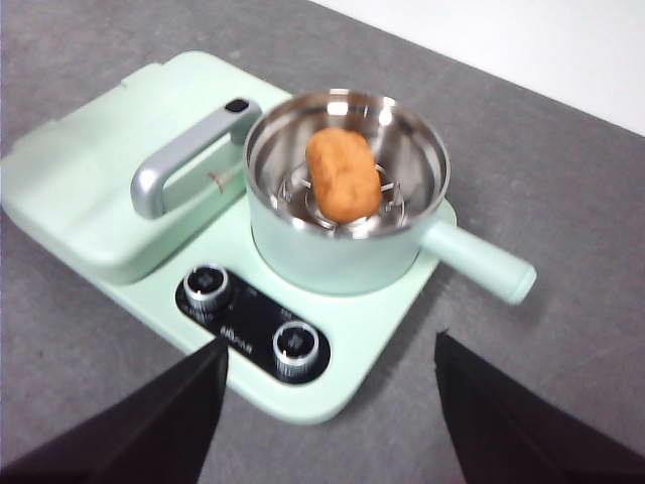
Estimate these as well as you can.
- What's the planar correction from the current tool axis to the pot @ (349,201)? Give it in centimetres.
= right: 1.3, down: 2.2
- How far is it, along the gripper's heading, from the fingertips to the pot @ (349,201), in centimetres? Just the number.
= 21.8
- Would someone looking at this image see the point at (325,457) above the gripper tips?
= no
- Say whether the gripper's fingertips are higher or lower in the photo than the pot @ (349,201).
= lower
